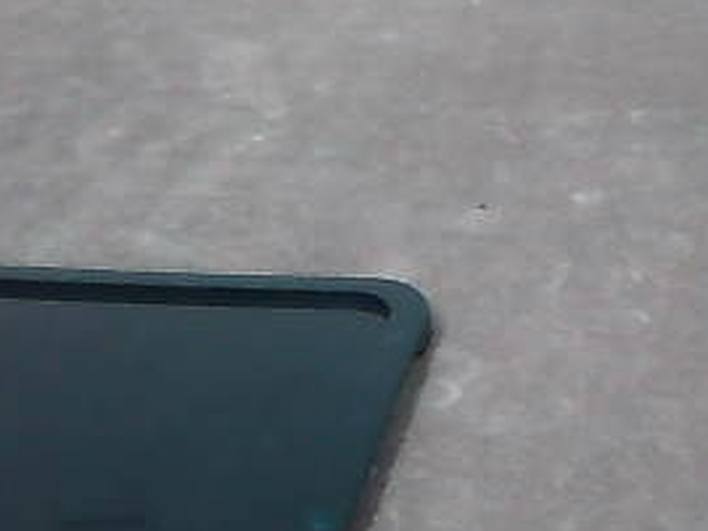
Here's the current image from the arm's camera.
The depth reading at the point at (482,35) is 62.9 cm.
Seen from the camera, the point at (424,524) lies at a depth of 30.6 cm.
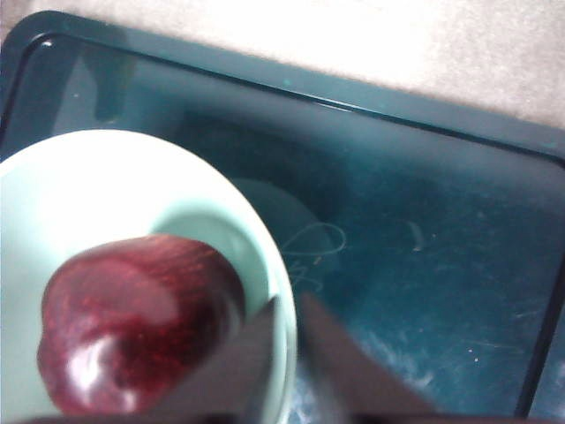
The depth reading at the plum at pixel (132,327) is 10.3 cm.
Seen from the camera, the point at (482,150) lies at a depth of 14.2 cm.
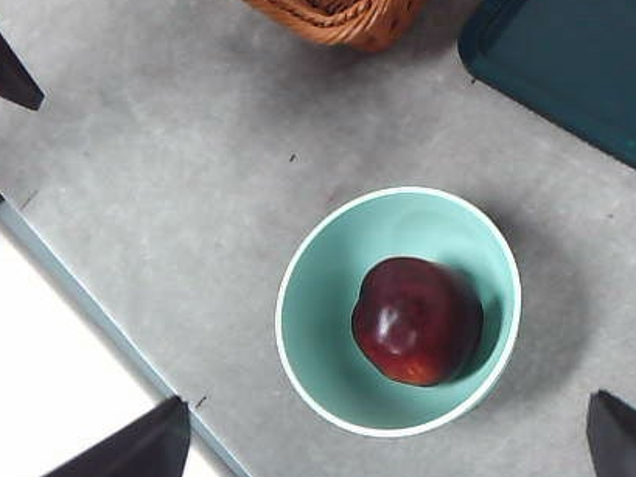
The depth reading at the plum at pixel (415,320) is 31.1 cm.
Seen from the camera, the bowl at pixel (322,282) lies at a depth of 36.0 cm.
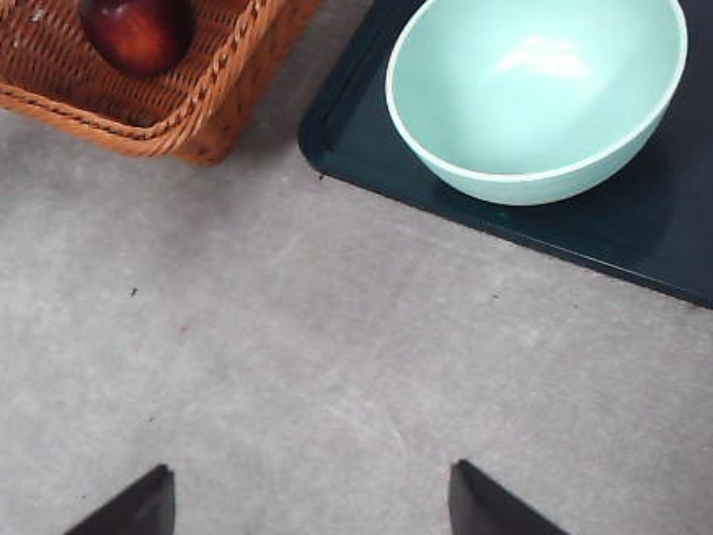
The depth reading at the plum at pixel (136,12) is 41.3 cm.
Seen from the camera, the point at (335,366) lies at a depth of 34.6 cm.
